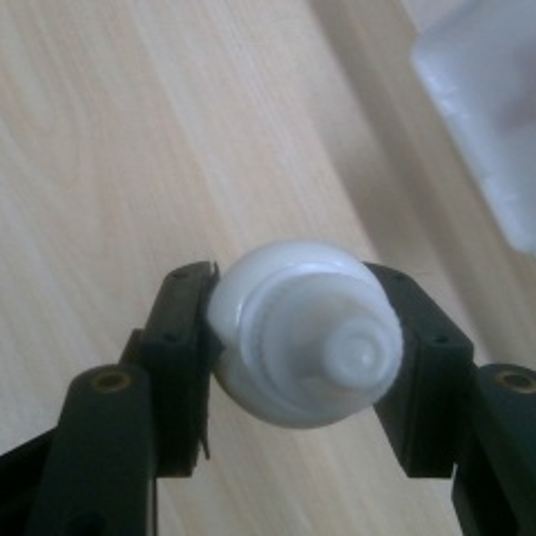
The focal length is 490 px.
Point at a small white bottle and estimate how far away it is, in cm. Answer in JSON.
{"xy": [300, 313], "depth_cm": 7.0}
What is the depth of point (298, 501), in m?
0.17
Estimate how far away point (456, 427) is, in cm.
7.5
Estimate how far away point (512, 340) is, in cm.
18.3
